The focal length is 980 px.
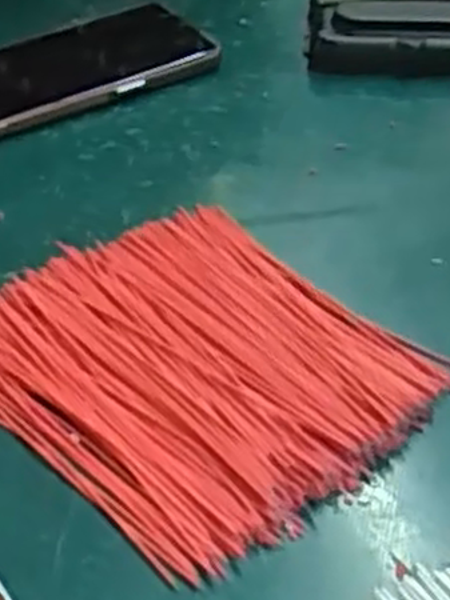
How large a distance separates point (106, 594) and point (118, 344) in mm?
98

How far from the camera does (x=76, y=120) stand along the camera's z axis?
50.9 cm

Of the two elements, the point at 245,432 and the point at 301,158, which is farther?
the point at 301,158

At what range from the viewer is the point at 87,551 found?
31.7cm

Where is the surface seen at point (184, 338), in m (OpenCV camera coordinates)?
(-0.015, 0.014, 0.370)

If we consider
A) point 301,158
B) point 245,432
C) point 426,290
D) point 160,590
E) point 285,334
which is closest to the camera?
point 160,590

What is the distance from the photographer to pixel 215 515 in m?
0.323

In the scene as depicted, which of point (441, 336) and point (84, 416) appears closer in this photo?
point (84, 416)

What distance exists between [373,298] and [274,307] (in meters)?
0.055

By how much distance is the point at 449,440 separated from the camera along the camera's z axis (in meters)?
0.359

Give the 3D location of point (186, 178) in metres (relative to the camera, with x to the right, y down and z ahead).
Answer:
(-0.019, -0.060, 0.474)

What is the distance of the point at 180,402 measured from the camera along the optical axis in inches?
13.68

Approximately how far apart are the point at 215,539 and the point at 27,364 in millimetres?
102

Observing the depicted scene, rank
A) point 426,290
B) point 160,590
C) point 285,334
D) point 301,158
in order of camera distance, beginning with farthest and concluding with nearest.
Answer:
1. point 301,158
2. point 426,290
3. point 285,334
4. point 160,590

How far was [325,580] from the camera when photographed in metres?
0.316

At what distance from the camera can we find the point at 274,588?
0.311 metres

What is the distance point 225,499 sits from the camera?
12.83 inches

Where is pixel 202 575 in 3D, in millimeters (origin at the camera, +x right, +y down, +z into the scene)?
(-7, 87, 311)

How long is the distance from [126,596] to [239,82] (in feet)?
1.054

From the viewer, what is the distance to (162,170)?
48.2 cm

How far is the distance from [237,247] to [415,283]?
7.9 centimetres

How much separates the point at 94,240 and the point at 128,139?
0.339ft

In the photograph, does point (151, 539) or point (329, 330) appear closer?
point (151, 539)
